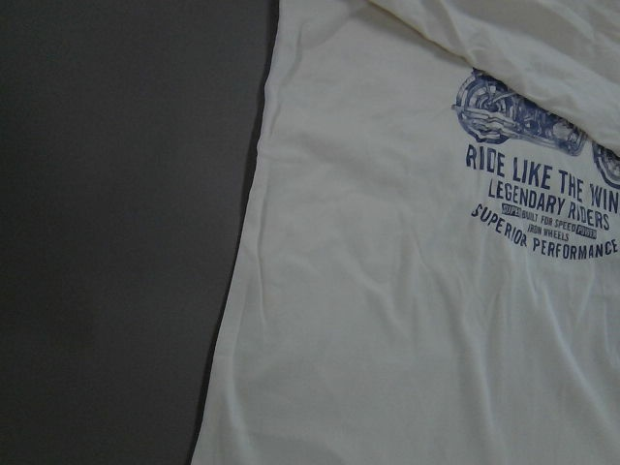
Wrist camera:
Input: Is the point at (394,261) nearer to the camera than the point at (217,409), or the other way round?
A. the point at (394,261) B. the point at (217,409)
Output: B.
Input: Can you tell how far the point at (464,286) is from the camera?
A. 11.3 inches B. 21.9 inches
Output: A.
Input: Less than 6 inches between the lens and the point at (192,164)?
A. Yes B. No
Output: B.
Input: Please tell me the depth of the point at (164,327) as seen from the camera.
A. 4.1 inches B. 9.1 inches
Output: B.
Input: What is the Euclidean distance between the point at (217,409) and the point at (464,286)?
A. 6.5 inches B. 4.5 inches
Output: A.
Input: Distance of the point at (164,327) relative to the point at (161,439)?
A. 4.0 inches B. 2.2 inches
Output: B.
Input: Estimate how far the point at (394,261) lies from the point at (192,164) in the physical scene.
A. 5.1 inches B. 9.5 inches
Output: A.
